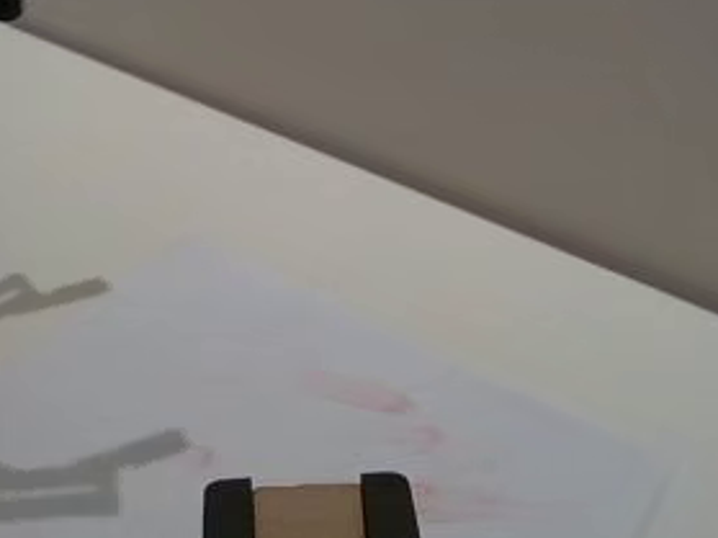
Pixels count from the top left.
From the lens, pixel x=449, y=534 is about 0.32 metres away.
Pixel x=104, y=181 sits 0.44 metres from the camera.
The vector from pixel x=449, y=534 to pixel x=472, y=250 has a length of 0.14 metres.
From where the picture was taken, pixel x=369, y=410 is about 0.35 metres away.
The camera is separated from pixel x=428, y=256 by 0.42 metres.
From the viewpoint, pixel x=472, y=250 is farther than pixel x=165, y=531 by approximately 0.12 metres.
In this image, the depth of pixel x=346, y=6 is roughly 0.43 metres.
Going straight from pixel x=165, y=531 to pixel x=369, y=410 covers 0.08 metres.
